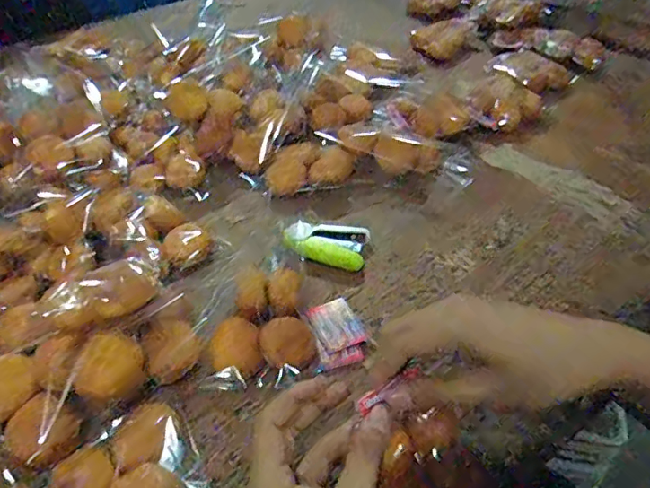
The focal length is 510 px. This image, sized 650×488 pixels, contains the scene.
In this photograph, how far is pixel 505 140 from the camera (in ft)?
2.212

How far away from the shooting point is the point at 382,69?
2.613 ft

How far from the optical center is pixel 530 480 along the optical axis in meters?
0.301

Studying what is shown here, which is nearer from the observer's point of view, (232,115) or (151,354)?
(151,354)

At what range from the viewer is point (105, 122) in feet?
2.173

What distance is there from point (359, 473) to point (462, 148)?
44.4cm

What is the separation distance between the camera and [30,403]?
37.9 centimetres

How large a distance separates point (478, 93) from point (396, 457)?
1.764ft

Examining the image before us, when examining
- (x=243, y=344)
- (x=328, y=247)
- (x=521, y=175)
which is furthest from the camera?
(x=521, y=175)

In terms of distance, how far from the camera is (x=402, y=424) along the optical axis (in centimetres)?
32.2

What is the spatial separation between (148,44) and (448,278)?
0.746 metres

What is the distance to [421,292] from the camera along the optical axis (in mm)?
487

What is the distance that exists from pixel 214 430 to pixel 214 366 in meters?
0.052

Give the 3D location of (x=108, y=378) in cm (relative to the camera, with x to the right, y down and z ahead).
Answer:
(-16.8, 10.4, 39.6)

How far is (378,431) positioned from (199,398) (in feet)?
0.518

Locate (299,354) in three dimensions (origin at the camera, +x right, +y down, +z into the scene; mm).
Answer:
(-22, 93, 430)

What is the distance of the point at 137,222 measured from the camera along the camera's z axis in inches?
21.00

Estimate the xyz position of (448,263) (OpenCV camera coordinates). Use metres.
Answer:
(0.124, 0.019, 0.514)

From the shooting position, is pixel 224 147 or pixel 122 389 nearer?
pixel 122 389

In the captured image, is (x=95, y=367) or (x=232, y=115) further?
(x=232, y=115)

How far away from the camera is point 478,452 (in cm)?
31.2

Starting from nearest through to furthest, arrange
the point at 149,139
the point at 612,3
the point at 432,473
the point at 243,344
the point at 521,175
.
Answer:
the point at 432,473 < the point at 243,344 < the point at 521,175 < the point at 149,139 < the point at 612,3

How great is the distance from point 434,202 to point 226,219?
23.6 centimetres
